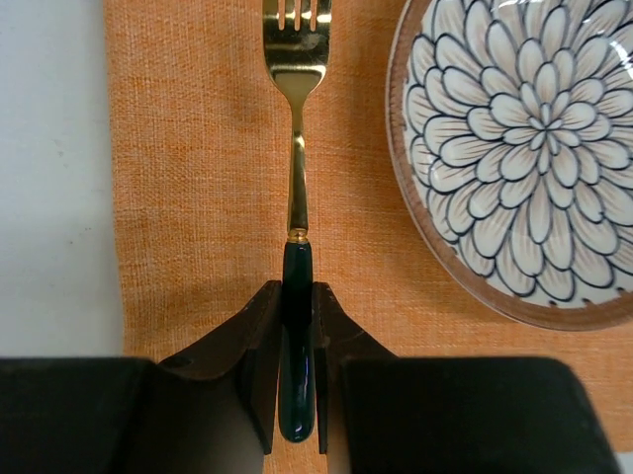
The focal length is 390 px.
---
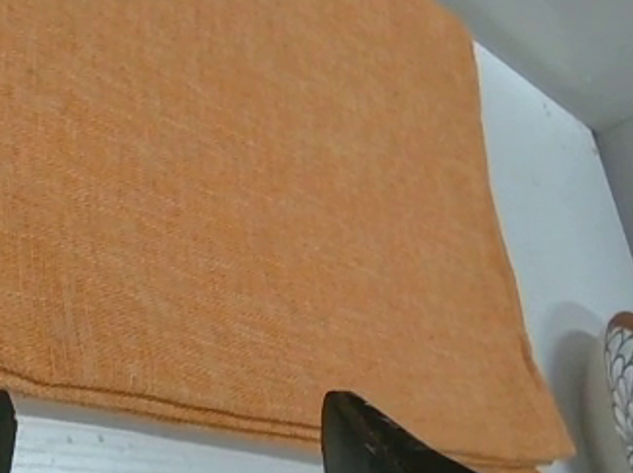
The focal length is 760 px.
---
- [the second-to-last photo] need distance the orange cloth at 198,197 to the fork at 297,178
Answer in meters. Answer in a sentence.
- In the real scene, the orange cloth at 198,197 and the fork at 297,178 are separated by 0.056 m, point to point.
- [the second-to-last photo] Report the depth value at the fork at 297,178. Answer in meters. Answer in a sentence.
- Seen from the camera, the fork at 297,178 lies at a depth of 0.141 m.
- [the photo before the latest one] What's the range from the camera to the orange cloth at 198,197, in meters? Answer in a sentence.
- The orange cloth at 198,197 is at a depth of 0.173 m.
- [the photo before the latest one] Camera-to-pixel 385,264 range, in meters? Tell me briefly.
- The camera sees pixel 385,264 at a depth of 0.199 m.
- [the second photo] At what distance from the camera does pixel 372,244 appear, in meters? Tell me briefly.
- The camera is separated from pixel 372,244 by 0.450 m.
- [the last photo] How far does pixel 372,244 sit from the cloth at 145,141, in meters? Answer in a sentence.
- Taking depth into account, the cloth at 145,141 and pixel 372,244 are 0.158 m apart.
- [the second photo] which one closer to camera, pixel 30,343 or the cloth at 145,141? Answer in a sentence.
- In the depth comparison of pixel 30,343 and the cloth at 145,141, the closer one is pixel 30,343.
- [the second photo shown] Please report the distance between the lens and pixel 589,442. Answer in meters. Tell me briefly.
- Measured from the camera, pixel 589,442 is 0.566 m away.
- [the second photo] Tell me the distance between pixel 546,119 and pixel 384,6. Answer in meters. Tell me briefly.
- Pixel 546,119 and pixel 384,6 are 0.287 m apart.
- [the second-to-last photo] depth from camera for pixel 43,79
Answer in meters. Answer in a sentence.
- The estimated depth of pixel 43,79 from the camera is 0.170 m.
